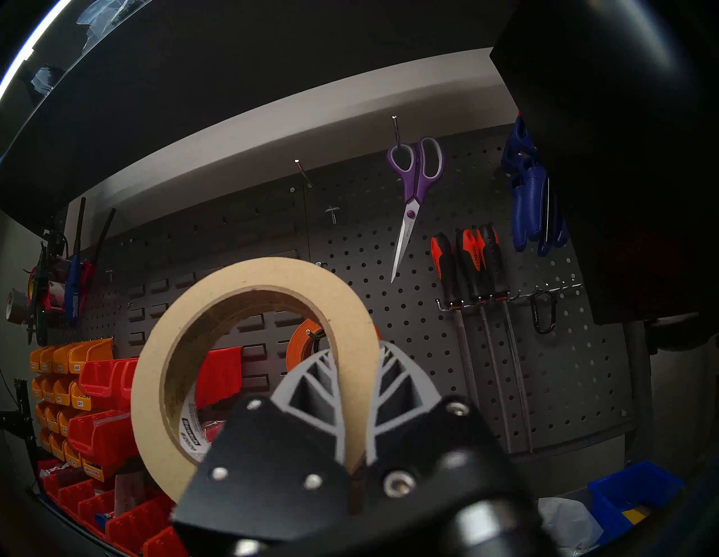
Roughly how much farther back than the spot at (620, 234) is the pegboard seen at (550, 378)? Roughly is fine. -> ~0.14m.
